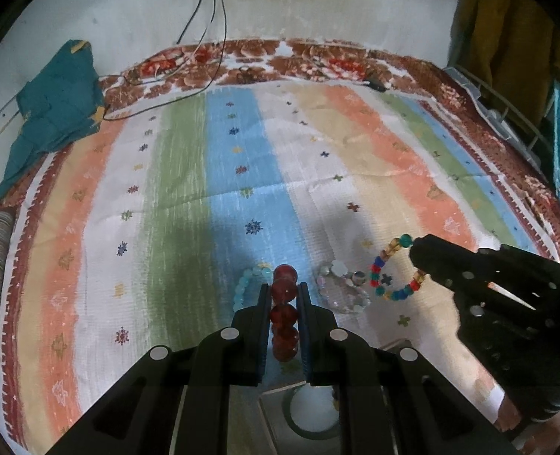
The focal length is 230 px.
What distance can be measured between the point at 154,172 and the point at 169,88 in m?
0.391

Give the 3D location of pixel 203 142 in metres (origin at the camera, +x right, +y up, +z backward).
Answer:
(-0.144, 0.162, -0.395)

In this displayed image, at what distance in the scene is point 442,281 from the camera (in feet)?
0.354

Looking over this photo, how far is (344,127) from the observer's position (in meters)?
0.449

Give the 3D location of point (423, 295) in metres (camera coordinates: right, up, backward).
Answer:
(0.189, -0.088, -0.250)

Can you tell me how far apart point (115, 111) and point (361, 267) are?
2.436ft

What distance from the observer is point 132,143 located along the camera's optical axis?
0.393 m

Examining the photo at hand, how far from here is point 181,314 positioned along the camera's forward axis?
0.734 ft

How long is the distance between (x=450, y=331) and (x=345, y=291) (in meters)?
0.165

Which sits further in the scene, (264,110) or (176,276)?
(264,110)

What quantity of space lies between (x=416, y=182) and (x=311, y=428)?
1.360 ft

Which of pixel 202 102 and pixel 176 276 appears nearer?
pixel 176 276

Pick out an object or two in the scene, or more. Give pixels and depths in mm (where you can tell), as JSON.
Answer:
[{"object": "round insert", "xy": [309, 407], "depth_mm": 172}, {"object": "striped cloth", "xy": [190, 198], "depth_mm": 318}, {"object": "teal cloth", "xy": [55, 105]}, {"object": "clear bead bracelet", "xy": [343, 290]}, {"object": "red bead bracelet", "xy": [285, 314]}]

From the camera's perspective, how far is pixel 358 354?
2.54 inches

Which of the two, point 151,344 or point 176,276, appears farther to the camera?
point 176,276

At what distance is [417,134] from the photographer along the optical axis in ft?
1.603

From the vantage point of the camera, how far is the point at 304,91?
1.791 feet

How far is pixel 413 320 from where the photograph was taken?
0.229 m
